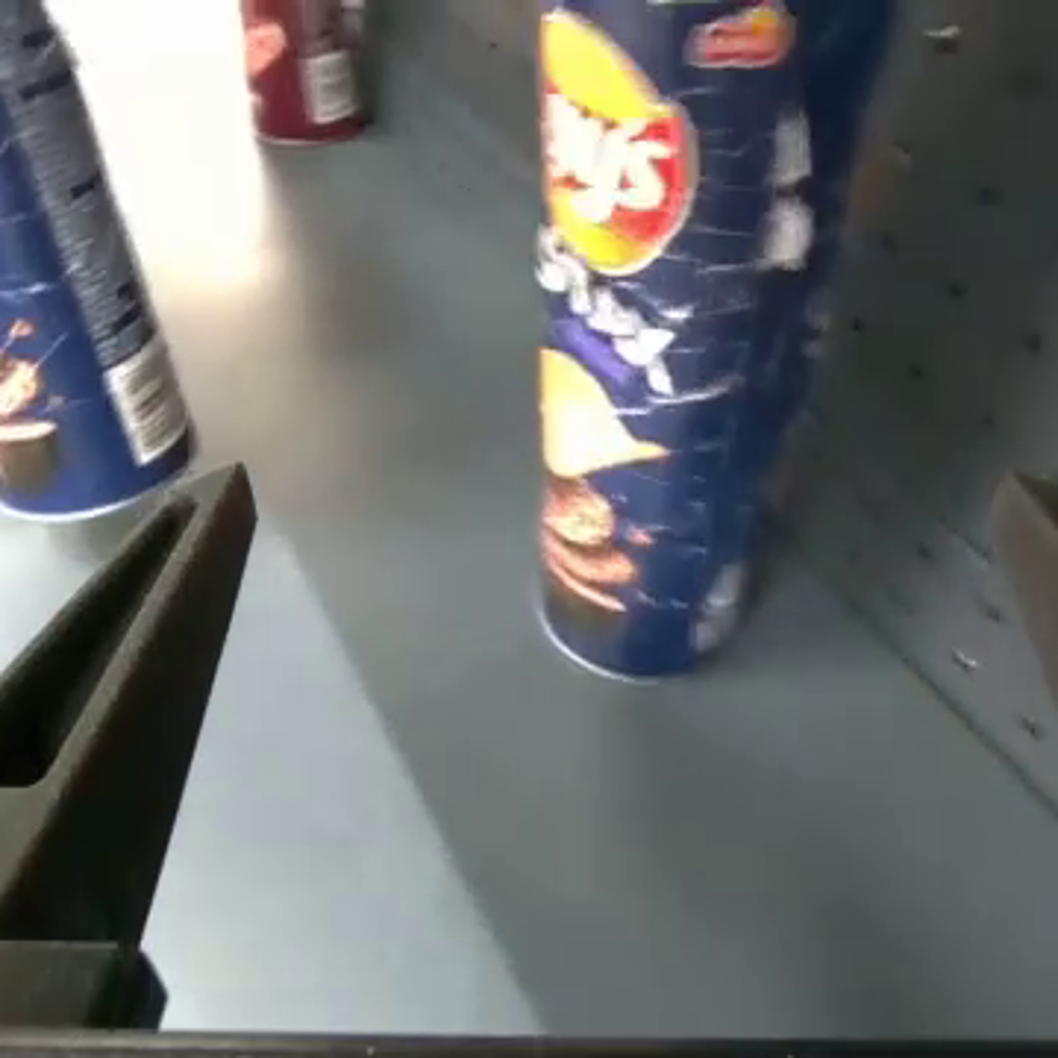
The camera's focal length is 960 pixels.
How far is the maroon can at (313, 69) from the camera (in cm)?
49.8
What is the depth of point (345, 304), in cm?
43.9
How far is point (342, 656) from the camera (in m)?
0.317
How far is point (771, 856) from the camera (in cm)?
27.6
